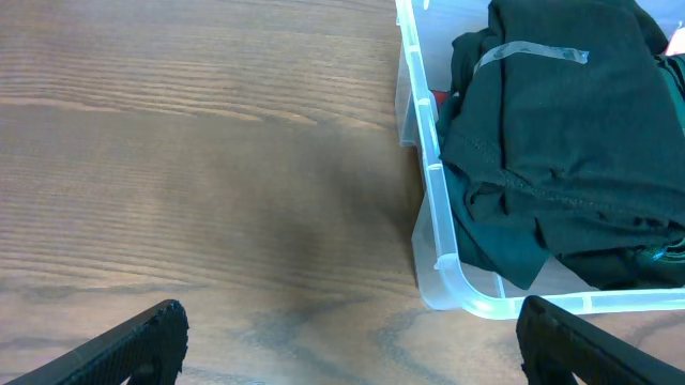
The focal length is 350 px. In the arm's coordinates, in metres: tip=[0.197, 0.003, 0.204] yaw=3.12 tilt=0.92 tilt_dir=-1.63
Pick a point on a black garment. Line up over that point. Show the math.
Black garment: at (560, 129)
Spot straight below the gripper: (328, 348)
Offset right in the image ~ 0.127 m
Offset up in the image ~ 0.109 m
Image right, in the arm's axes = (cos(yaw), sin(yaw)) = (cos(3.12), sin(3.12)) = (-1.000, 0.022)
Image up, in the arm's axes = (-sin(yaw), cos(yaw)) = (-0.022, -1.000)
Move = offset right * image right + offset up * image up = 0.127 * (-1.000, 0.022) + 0.109 * (-0.022, -1.000) = (-0.129, -0.106) m
New position = tip + move = (0.197, 0.003) + (-0.129, -0.106) = (0.068, -0.103) m
Distance to move = sqrt((-0.129)**2 + (-0.106)**2) = 0.167 m
Lined up before moving (within 0.02 m)? 0.167 >= 0.02, so no
